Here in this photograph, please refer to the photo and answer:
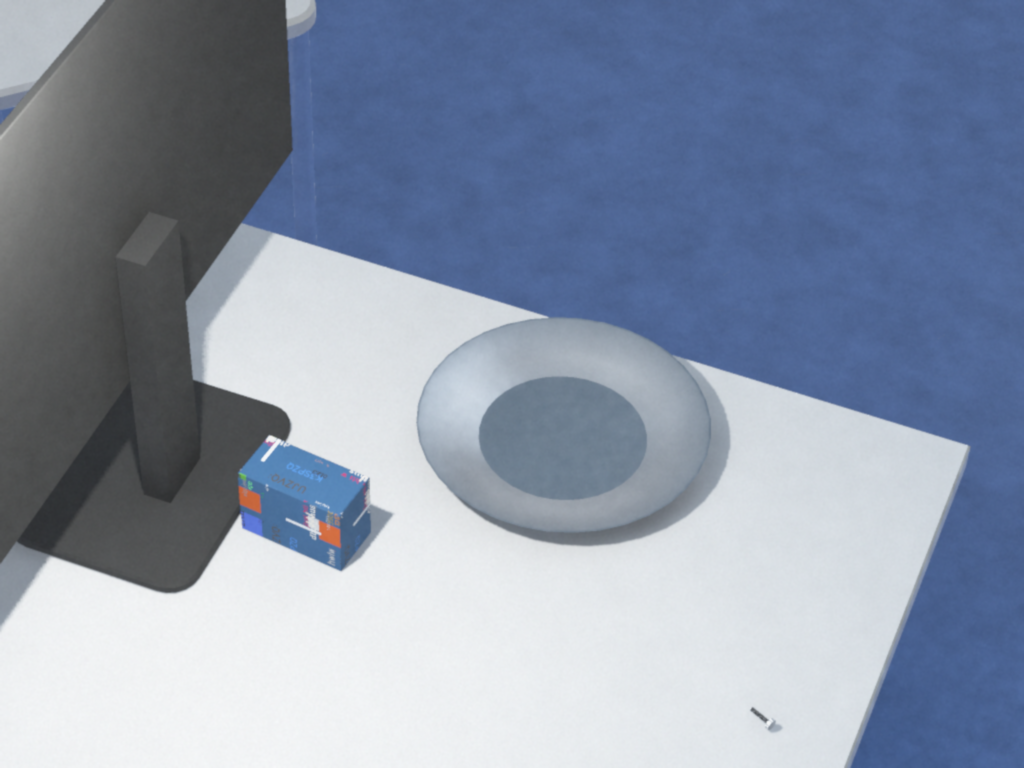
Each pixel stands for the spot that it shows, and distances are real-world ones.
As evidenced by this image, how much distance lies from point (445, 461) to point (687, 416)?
21.5 cm

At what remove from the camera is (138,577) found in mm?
2003

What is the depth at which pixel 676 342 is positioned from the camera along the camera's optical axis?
323.8 cm

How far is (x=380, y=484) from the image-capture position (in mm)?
2093

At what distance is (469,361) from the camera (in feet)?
7.12

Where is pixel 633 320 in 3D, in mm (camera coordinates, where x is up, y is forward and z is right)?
(84, 3264, 160)

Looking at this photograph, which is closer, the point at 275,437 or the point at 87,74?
the point at 87,74

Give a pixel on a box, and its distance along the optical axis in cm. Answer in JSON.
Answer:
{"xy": [305, 502], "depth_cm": 198.5}

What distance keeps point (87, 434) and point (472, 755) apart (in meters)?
0.39

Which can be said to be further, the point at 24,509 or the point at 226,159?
the point at 226,159

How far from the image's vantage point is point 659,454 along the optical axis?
2.12 m

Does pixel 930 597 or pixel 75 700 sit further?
pixel 930 597

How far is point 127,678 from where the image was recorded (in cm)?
194.4

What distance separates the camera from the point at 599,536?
81.07 inches

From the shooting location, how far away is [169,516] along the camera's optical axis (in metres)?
2.05

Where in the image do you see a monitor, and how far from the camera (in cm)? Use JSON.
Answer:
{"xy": [119, 276], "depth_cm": 188.4}

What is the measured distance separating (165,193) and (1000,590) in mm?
1395

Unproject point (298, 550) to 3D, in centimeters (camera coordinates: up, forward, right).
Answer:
(-13.7, 203.4, -17.5)

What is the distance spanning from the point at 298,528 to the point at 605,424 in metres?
0.30
